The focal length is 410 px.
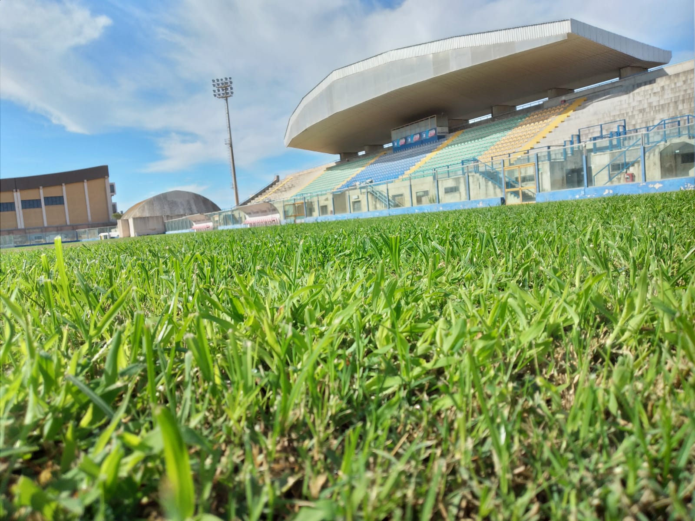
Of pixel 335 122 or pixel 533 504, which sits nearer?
pixel 533 504

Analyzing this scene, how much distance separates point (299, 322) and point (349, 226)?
4.46 meters

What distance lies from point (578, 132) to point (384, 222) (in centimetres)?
1914

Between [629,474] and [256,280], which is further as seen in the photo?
[256,280]

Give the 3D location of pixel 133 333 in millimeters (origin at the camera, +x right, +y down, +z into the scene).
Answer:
(-398, 136, 771)

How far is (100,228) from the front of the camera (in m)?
36.2

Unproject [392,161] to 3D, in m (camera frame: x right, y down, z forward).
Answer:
(3.57, -7.81, 32.59)

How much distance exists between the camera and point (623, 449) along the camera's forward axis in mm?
524

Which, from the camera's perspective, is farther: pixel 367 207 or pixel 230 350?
pixel 367 207

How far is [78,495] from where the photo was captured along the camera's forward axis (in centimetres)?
46

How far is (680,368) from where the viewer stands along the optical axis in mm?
705

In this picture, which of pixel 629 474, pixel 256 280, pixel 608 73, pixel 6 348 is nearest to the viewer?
pixel 629 474

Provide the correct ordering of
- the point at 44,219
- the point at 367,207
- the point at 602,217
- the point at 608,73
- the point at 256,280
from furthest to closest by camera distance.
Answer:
the point at 44,219 > the point at 608,73 > the point at 367,207 > the point at 602,217 > the point at 256,280

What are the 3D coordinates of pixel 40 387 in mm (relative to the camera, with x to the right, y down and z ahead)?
(-484, 201, 653)

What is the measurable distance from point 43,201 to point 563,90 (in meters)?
54.1

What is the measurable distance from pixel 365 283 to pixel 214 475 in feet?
2.60

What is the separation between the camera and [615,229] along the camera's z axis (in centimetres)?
223

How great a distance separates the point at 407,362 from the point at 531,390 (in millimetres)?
216

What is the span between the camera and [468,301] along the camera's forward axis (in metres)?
1.01

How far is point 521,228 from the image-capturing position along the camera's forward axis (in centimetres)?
287

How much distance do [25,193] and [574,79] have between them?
184 ft

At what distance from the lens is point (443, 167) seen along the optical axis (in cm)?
2473

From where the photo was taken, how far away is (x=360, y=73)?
31344 mm
